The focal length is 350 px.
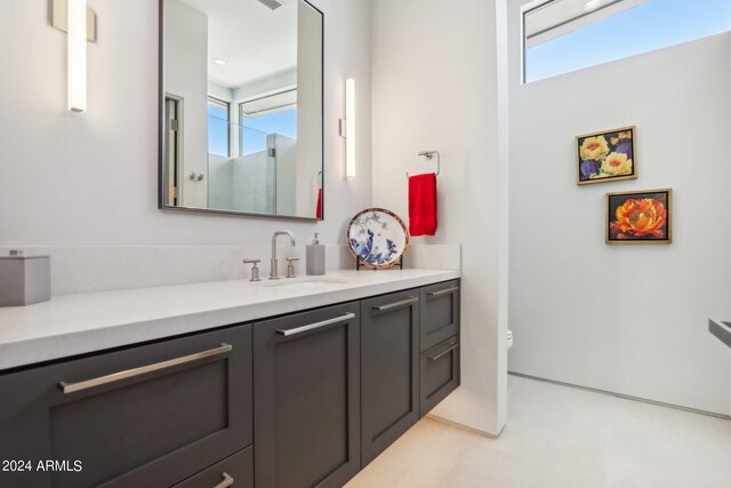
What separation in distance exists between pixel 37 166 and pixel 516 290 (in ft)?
9.59

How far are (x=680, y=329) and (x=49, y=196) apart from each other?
3285 millimetres

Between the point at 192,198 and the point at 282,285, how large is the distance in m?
0.52

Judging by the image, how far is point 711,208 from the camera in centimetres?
216

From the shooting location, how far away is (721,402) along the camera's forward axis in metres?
2.14

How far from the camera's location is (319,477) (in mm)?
1090

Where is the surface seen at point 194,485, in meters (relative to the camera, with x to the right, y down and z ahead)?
(-0.37, 0.52, 0.77)

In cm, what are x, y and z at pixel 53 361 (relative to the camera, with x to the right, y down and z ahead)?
(-52, 20, 59)

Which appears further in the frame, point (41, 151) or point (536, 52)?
point (536, 52)

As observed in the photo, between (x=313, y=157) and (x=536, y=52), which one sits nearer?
(x=313, y=157)

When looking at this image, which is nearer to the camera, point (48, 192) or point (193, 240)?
point (48, 192)

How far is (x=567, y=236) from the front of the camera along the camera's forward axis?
2648mm

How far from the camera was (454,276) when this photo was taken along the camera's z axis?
2002 millimetres

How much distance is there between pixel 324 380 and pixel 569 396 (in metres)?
2.17

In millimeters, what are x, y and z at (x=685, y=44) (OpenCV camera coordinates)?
(2027, -1265, 2230)

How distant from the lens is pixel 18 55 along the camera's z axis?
104cm

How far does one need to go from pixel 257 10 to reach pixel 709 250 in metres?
2.93

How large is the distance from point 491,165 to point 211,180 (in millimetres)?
1452

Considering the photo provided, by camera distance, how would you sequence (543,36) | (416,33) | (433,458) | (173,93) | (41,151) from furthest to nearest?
(543,36), (416,33), (433,458), (173,93), (41,151)

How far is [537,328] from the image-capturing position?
2.76 metres

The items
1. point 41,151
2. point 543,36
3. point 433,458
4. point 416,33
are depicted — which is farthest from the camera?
point 543,36

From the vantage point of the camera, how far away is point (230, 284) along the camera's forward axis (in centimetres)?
143

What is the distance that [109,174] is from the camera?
48.0 inches
